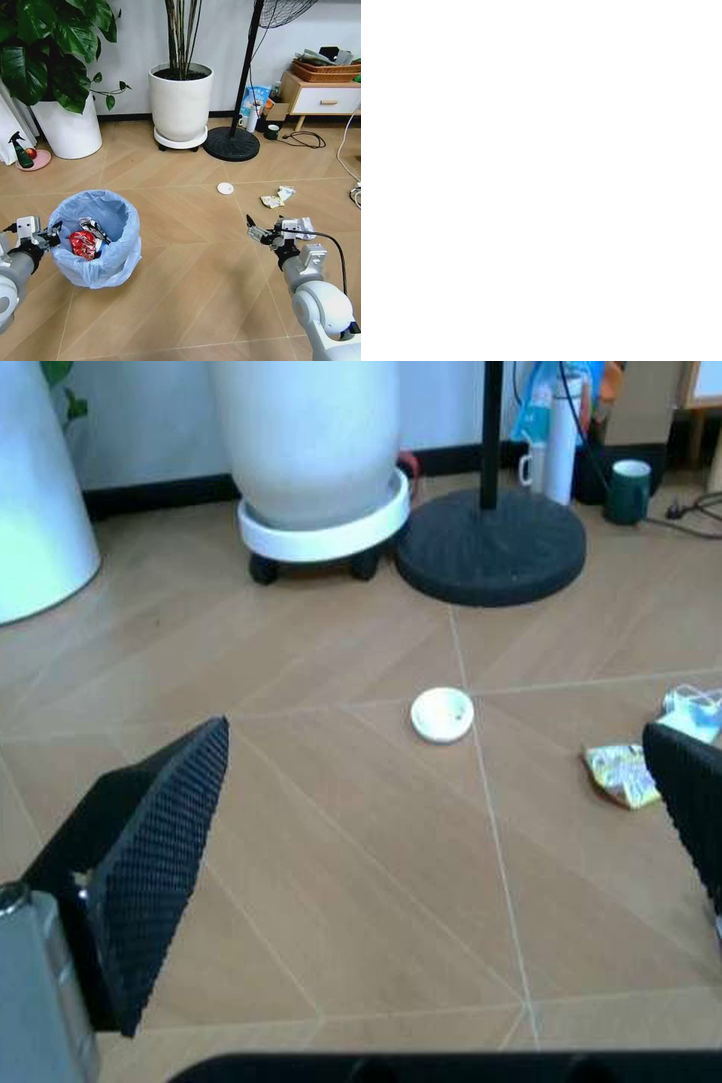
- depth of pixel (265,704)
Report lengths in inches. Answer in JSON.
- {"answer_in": 32.3}
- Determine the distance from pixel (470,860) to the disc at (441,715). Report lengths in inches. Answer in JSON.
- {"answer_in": 7.8}
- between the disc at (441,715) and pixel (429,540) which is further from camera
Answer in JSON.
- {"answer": "pixel (429,540)"}
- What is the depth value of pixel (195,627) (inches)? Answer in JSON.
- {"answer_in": 39.9}
